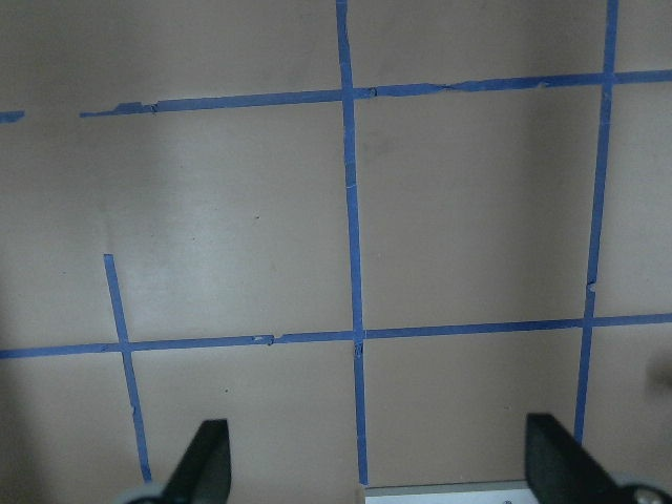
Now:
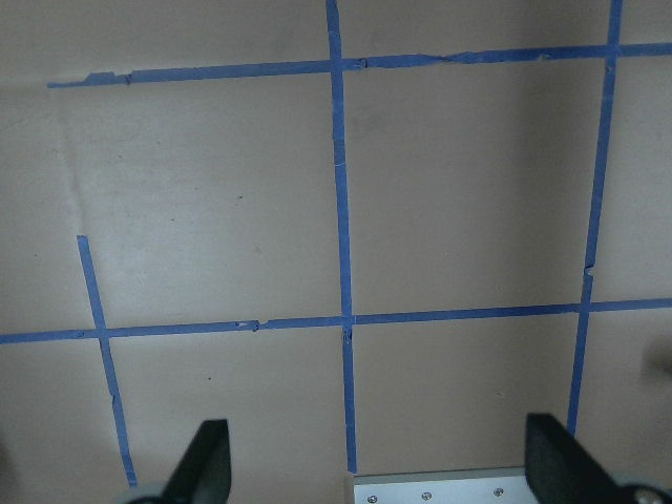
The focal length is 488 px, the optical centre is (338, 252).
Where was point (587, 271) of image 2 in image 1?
[589, 287]
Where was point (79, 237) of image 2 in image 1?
[105, 256]
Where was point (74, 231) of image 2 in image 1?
[101, 250]
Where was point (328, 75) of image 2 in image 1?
[340, 103]
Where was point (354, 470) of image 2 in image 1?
[365, 482]
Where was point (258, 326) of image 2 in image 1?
[273, 340]
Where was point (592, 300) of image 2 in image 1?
[595, 316]
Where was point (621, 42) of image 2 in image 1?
[616, 70]
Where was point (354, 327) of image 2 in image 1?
[365, 341]
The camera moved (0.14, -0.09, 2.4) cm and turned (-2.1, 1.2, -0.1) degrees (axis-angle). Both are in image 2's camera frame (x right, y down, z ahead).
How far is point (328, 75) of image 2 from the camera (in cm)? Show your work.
Match in image 1: (340, 103)
Lens distortion: small
Without the rotation = (340, 103) rotated by (2.1, -1.2, 0.1) degrees = (330, 83)
Parallax in y = 83 - 75 = 8 px, too small to triangulate
Depth ~ 42.3 cm
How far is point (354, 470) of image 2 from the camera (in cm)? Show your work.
Match in image 1: (365, 482)
Lens distortion: small
Without the rotation = (365, 482) rotated by (2.1, -1.2, 0.1) degrees = (354, 460)
Parallax in y = 460 - 470 = -10 px
Pixels from centre = 460 - 252 = 208 px
Depth = (focal length * move down - pixels from centre * move ahead) / parallax = (488 * (-0.09) - 208 * 2.4) / (-10) = (-43.92 - 499.2) / (-10) = -543.12 / (-10) = 54.3 cm
